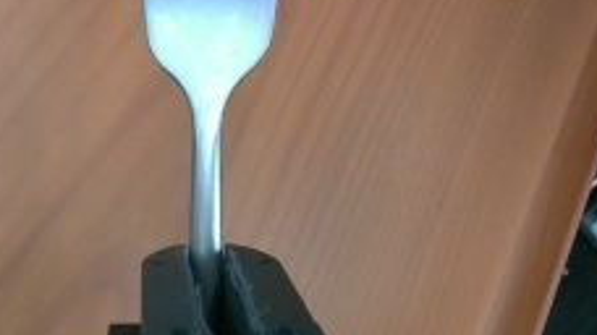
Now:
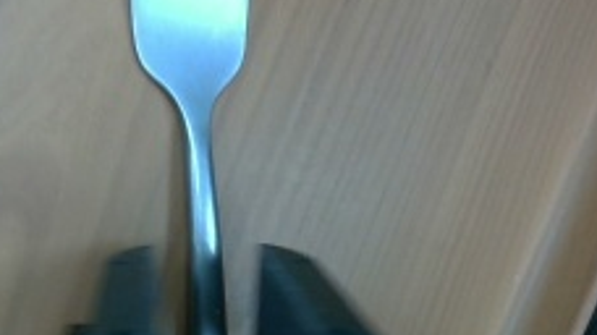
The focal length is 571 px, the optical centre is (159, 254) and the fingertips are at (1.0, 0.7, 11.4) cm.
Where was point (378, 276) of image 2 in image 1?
out of view
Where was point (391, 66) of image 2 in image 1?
[373, 201]
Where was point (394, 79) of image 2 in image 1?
[375, 211]
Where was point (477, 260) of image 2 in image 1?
out of view
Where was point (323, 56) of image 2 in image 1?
[326, 192]
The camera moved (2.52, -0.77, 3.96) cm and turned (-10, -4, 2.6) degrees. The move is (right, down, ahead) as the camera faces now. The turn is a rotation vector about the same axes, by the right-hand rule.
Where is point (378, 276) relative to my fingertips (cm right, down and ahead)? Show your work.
In image 1: out of view, so can't triangulate
Depth: about 12.7 cm
Right of the camera = (x - centre x) * depth / focal length = (378 - 159) * 12.7 / 571 = 4.9 cm
Down from the camera = (y - centre y) * depth / focal length = (276 - 254) * 12.7 / 571 = 0.5 cm
Offset = (right, down, depth) - fingertips = (4.9, 0.5, 12.7) - (1.0, 0.7, 11.4) = (3.9, -0.2, 1.3) cm
Between the fingers? maybe
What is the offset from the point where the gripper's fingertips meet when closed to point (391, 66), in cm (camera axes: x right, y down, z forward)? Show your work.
In image 1: (373, 201)
Lens distortion: small
Corrected for the turn = (373, 201) rotated by (10, 4, -2.6) degrees = (423, 83)
Parallax in x = 423 - 391 = 32 px
Pixels from centre = 423 - 159 = 264 px
Depth = (focal length * move right - pixels from centre * move ahead) / parallax = (571 * 2.52 - 264 * 3.96) / 32 = (1438.92 - 1045.44) / 32 = 393.48 / 32 = 12.3 cm
Right of the camera = (x - centre x) * depth / focal length = (391 - 159) * 12.3 / 571 = 5.0 cm
Down from the camera = (y - centre y) * depth / focal length = (66 - 254) * 12.3 / 571 = -4.0 cm
Offset = (right, down, depth) - fingertips = (5.0, -4.0, 12.3) - (1.0, 0.7, 11.4) = (4.0, -4.7, 0.9) cm
Between the fingers? no
